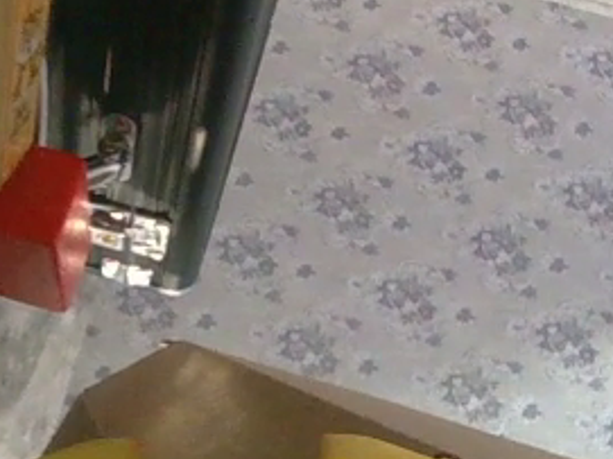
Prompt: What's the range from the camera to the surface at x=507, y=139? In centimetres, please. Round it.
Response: 74 centimetres

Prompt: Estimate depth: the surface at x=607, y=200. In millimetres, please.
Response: 743 millimetres

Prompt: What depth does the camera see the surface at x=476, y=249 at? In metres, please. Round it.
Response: 0.72 metres

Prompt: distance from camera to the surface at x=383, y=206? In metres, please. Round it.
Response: 0.72 metres

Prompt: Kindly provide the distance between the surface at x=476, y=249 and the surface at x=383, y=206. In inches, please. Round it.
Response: 3 inches

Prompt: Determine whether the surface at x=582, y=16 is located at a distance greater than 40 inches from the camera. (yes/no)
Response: no

